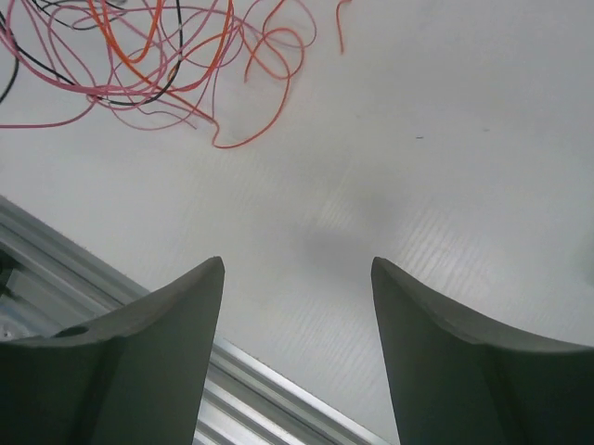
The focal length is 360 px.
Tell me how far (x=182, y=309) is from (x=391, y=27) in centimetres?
29.9

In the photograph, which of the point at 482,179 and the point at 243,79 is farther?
the point at 243,79

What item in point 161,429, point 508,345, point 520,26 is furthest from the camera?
point 520,26

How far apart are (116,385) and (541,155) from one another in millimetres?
325

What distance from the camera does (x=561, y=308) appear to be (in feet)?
0.919

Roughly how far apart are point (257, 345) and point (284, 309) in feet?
0.136

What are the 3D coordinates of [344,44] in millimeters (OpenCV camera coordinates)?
(38, -153, 309)

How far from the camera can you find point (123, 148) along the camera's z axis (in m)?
0.342

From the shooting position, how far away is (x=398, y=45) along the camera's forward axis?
0.302m

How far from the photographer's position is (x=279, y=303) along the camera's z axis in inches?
12.49

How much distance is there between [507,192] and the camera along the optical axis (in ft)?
0.943

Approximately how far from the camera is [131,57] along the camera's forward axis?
0.339 metres

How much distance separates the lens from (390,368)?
4.74 inches

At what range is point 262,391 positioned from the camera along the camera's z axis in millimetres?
321

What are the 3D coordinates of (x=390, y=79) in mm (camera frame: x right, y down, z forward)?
(75, -121, 303)

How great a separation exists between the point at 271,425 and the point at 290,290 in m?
0.123

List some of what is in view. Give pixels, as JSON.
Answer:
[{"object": "cables", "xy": [140, 57]}]

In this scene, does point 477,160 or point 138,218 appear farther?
point 138,218
